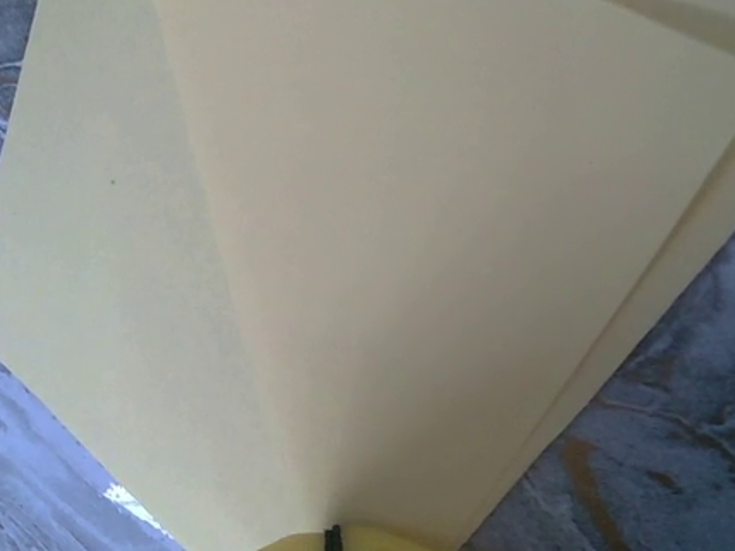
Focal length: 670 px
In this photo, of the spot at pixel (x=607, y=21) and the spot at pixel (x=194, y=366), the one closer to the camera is the spot at pixel (x=607, y=21).
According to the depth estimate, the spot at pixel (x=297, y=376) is 0.091 m from the camera.
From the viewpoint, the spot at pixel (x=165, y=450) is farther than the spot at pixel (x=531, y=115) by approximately 0.033 m.
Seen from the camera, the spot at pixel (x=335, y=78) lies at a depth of 0.081 m.
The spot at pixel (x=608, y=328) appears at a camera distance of 0.073 m.
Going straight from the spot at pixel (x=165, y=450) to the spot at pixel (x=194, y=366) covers 0.017 m.
